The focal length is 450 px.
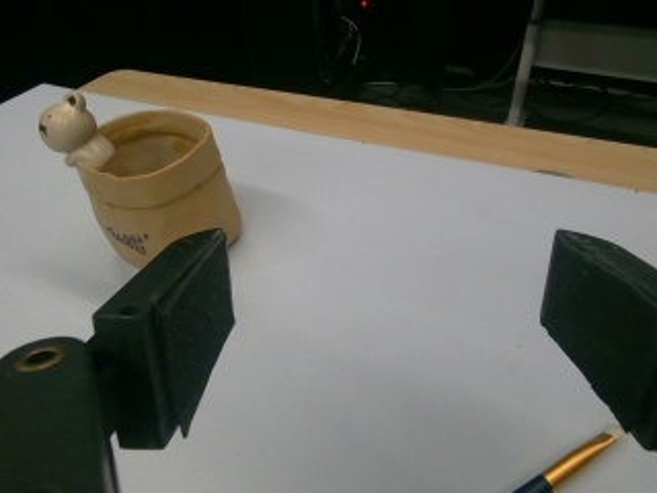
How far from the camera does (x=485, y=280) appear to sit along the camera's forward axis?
24.8 cm

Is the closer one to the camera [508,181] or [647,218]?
[647,218]

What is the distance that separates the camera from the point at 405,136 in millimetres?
404

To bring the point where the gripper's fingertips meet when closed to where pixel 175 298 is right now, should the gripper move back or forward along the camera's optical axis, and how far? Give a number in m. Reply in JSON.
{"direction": "back", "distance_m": 0.039}

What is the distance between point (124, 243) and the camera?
0.853ft

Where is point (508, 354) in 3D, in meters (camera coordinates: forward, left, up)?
(0.213, -0.088, -0.053)

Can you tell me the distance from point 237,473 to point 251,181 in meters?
0.211

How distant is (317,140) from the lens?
37.5 centimetres

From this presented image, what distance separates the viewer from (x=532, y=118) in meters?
1.637

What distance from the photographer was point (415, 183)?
12.52 inches

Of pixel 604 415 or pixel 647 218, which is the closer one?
pixel 604 415

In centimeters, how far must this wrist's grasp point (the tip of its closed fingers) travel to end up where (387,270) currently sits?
15.2

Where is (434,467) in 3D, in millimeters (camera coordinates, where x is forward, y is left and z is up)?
(180, -43, -91)

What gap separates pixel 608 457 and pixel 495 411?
0.150ft

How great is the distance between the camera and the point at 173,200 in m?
0.236

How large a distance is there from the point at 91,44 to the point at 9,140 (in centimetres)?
73.7

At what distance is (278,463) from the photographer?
190mm

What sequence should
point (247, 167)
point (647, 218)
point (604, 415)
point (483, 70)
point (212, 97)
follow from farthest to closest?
point (483, 70) → point (212, 97) → point (247, 167) → point (647, 218) → point (604, 415)

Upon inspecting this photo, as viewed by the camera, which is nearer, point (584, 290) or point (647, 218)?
point (584, 290)

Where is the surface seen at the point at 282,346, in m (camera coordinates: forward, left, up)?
(0.233, 0.024, -0.052)

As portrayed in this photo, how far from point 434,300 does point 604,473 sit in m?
0.107

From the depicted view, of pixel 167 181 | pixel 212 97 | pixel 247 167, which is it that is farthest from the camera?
pixel 212 97

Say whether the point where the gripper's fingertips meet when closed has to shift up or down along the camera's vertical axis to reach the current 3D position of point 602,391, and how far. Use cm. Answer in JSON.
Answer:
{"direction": "down", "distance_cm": 2.1}

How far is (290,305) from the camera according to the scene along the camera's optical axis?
25.2 cm

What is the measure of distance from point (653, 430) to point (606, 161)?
33.9 cm

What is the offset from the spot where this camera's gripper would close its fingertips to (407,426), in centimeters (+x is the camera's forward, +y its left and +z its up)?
(8.2, -2.0, -7.2)
